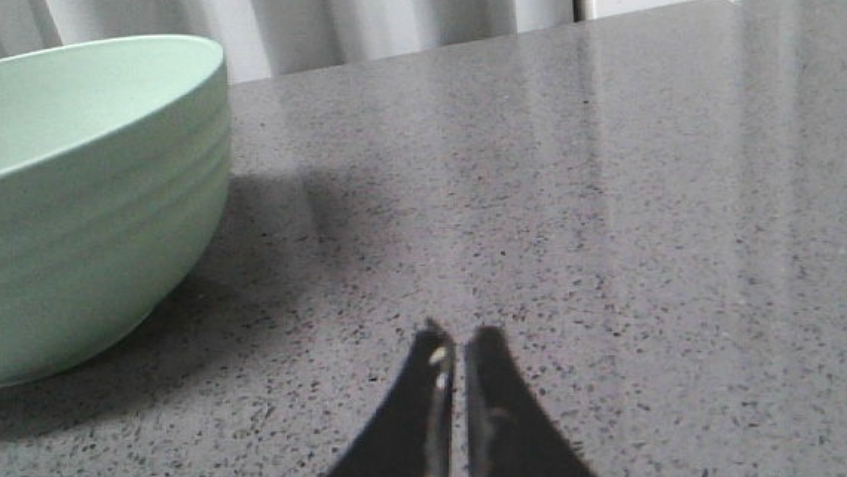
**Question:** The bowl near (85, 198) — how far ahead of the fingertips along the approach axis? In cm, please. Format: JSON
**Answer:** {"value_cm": 11.0}

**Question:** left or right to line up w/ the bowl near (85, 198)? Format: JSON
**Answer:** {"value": "left"}

